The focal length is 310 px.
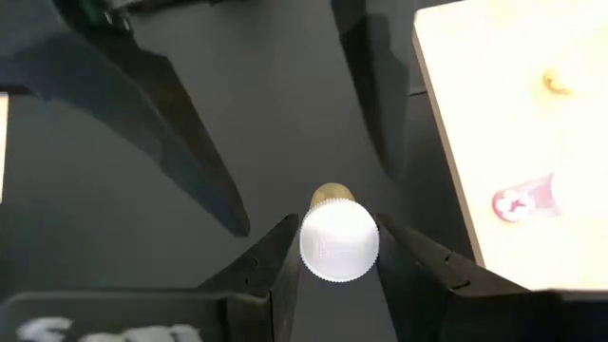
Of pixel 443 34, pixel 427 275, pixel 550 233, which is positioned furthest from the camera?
pixel 443 34

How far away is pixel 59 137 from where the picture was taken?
0.404 meters

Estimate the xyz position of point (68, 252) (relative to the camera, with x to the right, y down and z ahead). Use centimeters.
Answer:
(-28.7, 9.7, 36.9)

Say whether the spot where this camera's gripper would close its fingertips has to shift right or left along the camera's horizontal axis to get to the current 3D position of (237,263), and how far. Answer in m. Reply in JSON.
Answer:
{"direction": "left", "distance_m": 0.026}

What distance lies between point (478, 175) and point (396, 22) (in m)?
0.157

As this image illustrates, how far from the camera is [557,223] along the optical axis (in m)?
0.194

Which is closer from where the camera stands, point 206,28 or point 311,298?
point 311,298

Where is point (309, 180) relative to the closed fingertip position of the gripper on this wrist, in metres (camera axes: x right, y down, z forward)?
(-0.006, -0.010, 0.254)

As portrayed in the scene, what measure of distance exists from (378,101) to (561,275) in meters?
0.186

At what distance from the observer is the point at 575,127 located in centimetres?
20.6

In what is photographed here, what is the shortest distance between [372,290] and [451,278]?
0.295 metres

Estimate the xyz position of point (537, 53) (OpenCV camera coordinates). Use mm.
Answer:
(168, -86, 220)

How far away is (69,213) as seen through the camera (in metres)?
0.380

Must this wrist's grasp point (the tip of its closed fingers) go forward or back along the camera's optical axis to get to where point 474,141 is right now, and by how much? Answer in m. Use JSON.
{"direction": "forward", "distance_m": 0.101}

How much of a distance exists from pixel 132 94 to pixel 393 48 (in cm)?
7.3

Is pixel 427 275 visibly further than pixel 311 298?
No

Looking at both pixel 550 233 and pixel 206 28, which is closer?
pixel 550 233

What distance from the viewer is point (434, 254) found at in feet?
0.238

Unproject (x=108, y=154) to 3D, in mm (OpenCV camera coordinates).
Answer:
(-253, -24, 392)

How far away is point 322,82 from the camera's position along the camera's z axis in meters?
0.389

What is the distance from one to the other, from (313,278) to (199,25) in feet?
1.205

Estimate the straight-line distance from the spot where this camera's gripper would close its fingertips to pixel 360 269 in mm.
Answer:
17

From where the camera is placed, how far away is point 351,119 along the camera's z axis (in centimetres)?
37.5

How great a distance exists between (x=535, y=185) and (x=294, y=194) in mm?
230

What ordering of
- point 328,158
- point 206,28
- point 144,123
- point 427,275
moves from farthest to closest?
point 206,28 → point 328,158 → point 144,123 → point 427,275

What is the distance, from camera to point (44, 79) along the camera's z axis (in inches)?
3.04

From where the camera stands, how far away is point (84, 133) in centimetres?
40.2
